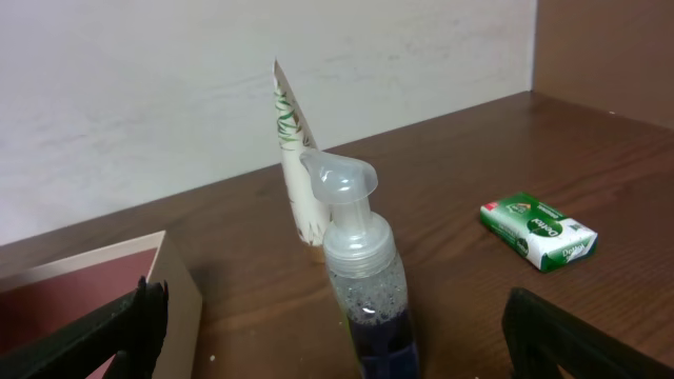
Input: Give me the depth of the surface at (652, 323).
A: 0.709 m
B: 0.242 m
C: 0.496 m
D: 0.346 m
Output: B
Input: Give me the depth of the surface at (118, 323).
A: 0.052 m
B: 0.075 m
C: 0.154 m
D: 0.107 m
Output: B
Input: Give me the depth of the surface at (655, 266).
A: 0.281 m
B: 0.491 m
Output: A
Input: Give me the depth of the surface at (456, 299).
A: 0.114 m
B: 0.472 m
C: 0.294 m
D: 0.183 m
Output: C
Input: Give me the depth of the surface at (638, 36).
A: 0.475 m
B: 0.219 m
Output: A
Input: Give me the depth of the surface at (626, 72).
A: 0.266 m
B: 0.502 m
Output: B
